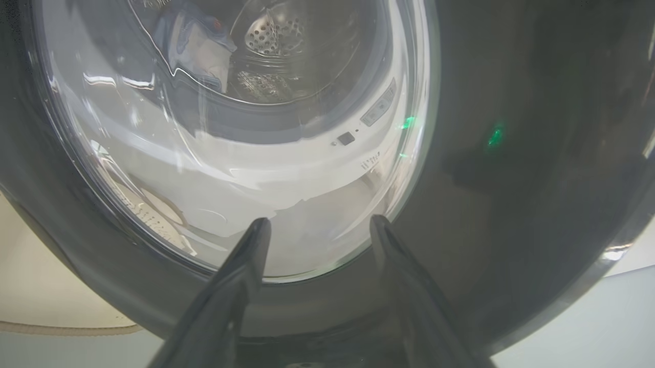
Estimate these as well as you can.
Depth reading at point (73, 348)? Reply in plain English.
346 mm from the camera.
